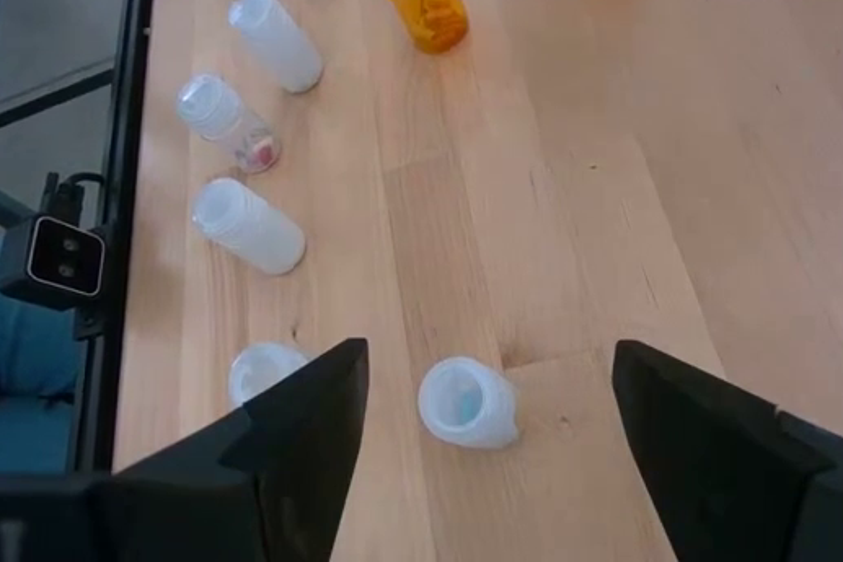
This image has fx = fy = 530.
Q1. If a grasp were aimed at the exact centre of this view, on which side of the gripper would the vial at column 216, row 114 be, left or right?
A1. left

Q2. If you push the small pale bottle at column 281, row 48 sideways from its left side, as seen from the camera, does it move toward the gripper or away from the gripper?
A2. toward the gripper

